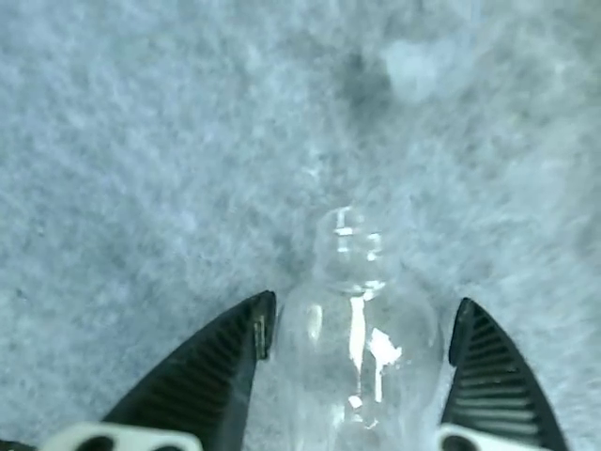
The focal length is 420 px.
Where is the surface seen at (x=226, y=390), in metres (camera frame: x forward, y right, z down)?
(0.089, -0.018, 0.035)

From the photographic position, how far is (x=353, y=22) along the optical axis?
95mm

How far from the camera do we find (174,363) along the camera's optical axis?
0.09 metres

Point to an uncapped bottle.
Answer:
(362, 362)

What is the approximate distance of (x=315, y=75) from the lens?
0.10 m

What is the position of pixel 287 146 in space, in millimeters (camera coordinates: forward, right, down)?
(106, -6, -20)

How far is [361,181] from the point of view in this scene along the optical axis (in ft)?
0.36

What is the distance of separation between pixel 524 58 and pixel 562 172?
0.03 meters

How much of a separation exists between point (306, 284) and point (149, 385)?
4.7cm

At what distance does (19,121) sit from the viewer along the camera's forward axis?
106 millimetres

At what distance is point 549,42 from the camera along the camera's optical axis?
3.77 inches

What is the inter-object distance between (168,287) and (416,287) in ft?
0.23

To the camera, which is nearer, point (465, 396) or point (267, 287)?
point (465, 396)

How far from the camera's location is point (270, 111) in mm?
103

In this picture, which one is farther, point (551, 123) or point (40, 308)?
point (40, 308)

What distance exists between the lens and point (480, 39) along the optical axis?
0.315 ft

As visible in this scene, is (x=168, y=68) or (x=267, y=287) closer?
(x=168, y=68)
